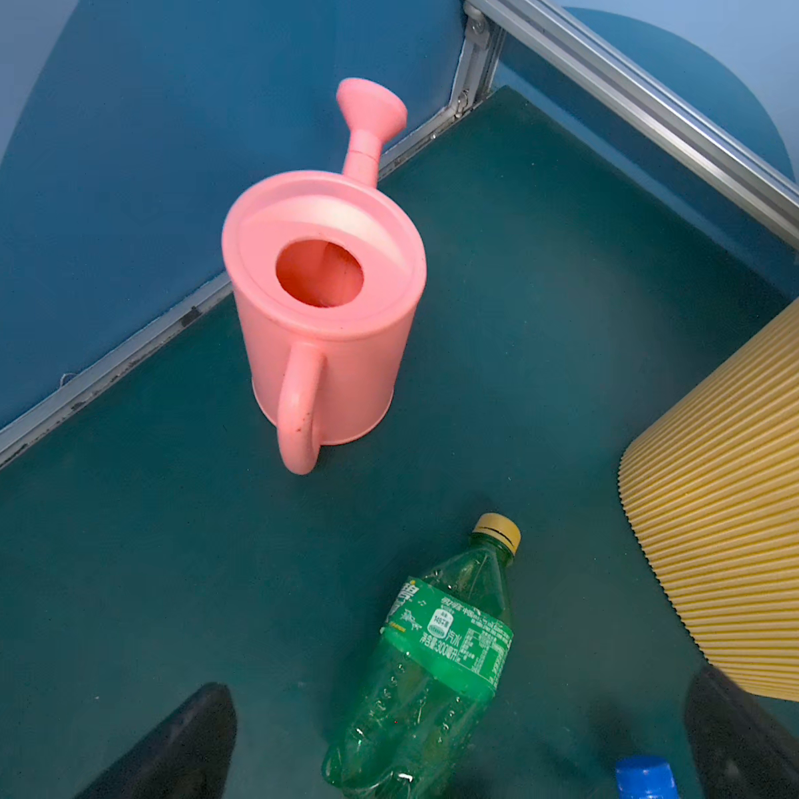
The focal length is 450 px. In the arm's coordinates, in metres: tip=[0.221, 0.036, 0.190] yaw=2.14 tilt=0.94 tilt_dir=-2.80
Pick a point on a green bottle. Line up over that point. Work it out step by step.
Green bottle: pixel (439, 658)
Spot straight below the gripper: (362, 676)
Gap right in the picture ≈ 0.037 m
Gap up in the picture ≈ 0.007 m
Picture right, in the arm's axes = (cos(yaw), sin(yaw)) = (cos(2.14), sin(2.14)) = (-0.539, 0.842)
Picture up, in the arm's axes = (-sin(yaw), cos(yaw)) = (-0.842, -0.539)
Move = gap right × picture right + gap up × picture up = 0.037 × (-0.539, 0.842) + 0.007 × (-0.842, -0.539) = (-0.026, 0.027) m
Goal = tip + move = (0.221, 0.036) + (-0.026, 0.027) = (0.195, 0.063) m
Distance to move = √((-0.026)² + 0.027²) = 0.037 m
Lined up to begin with (within 0.02 m)? 0.037 ≥ 0.02, so no
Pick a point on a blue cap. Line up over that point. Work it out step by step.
Blue cap: pixel (642, 768)
Spot straight below the gripper: (362, 676)
Gap right in the picture ≈ 0.147 m
Gap up in the picture ≈ -0.043 m
Picture right, in the arm's axes = (cos(yaw), sin(yaw)) = (cos(2.14), sin(2.14)) = (-0.539, 0.842)
Picture up, in the arm's axes = (-sin(yaw), cos(yaw)) = (-0.842, -0.539)
Move = gap right × picture right + gap up × picture up = 0.147 × (-0.539, 0.842) + (-0.043) × (-0.842, -0.539) = (-0.043, 0.147) m
Goal = tip + move = (0.221, 0.036) + (-0.043, 0.147) = (0.178, 0.183) m
Distance to move = √((-0.043)² + 0.147²) = 0.153 m
Lined up to begin with (within 0.02 m)? 0.153 ≥ 0.02, so no
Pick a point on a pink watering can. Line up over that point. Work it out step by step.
Pink watering can: pixel (327, 311)
Spot straight below the gripper: (362, 676)
Gap right in the picture ≈ -0.036 m
Gap up in the picture ≈ 0.136 m
Picture right, in the arm's axes = (cos(yaw), sin(yaw)) = (cos(2.14), sin(2.14)) = (-0.539, 0.842)
Picture up, in the arm's axes = (-sin(yaw), cos(yaw)) = (-0.842, -0.539)
Move = gap right × picture right + gap up × picture up = -0.036 × (-0.539, 0.842) + 0.136 × (-0.842, -0.539) = (-0.095, -0.104) m
Goal = tip + move = (0.221, 0.036) + (-0.095, -0.104) = (0.126, -0.068) m
Distance to move = √((-0.095)² + (-0.104)²) = 0.141 m
Lined up to begin with (within 0.02 m)? 0.141 ≥ 0.02, so no
